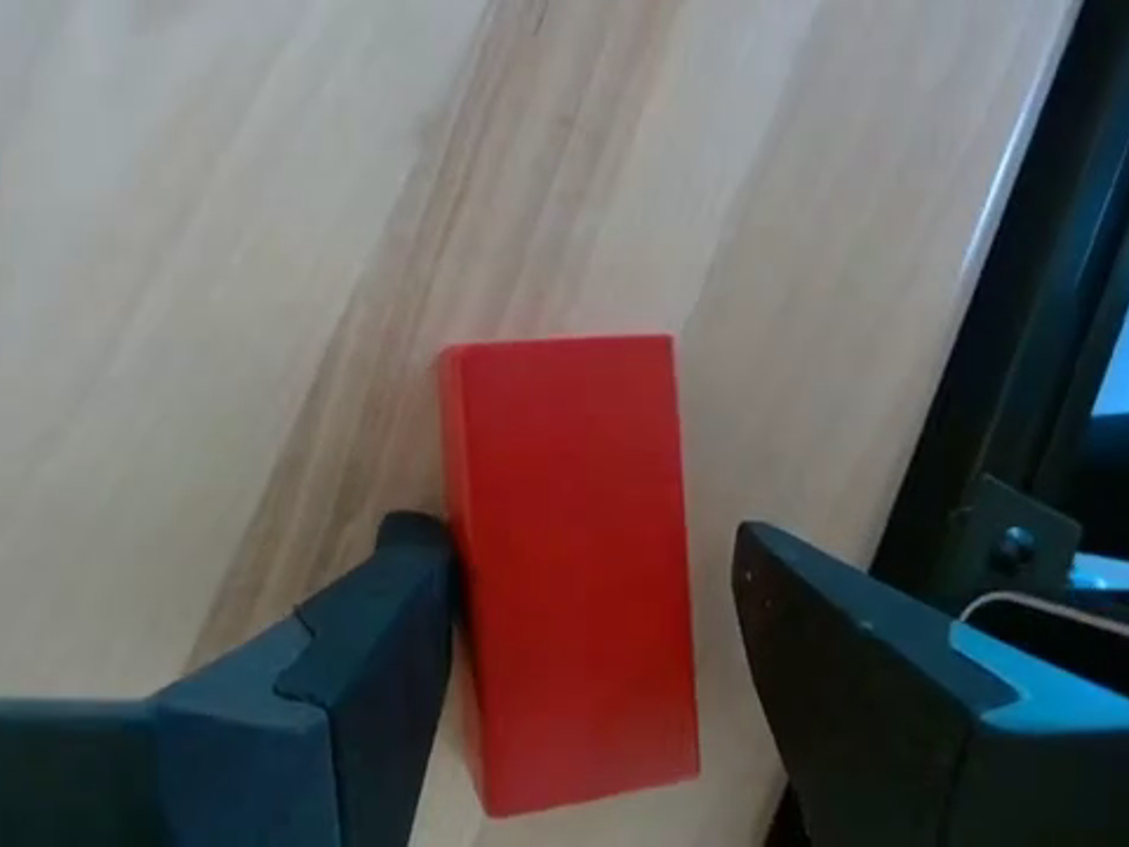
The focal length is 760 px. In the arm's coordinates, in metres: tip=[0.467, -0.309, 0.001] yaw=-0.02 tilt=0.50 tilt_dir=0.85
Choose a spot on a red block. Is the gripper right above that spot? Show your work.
Red block: pixel (570, 565)
Where the gripper would land: (588, 566)
Gap right in the image ≈ -0.011 m
Gap up in the image ≈ 0.003 m
Image right, in the arm's axes = (cos(yaw), sin(yaw)) = (cos(-0.02), sin(-0.02)) = (1.000, -0.020)
Image up, in the arm's axes = (-sin(yaw), cos(yaw)) = (0.020, 1.000)
Move = gap right * image right + gap up * image up = -0.011 * (1.000, -0.020) + 0.003 * (0.020, 1.000) = (-0.011, 0.003) m
Goal = tip + move = (0.467, -0.309) + (-0.011, 0.003) = (0.456, -0.306) m
Length of the move = sqrt((-0.011)^2 + 0.003^2) = 0.011 m
Lined up (within 0.02 m)? 0.011 < 0.02, so yes
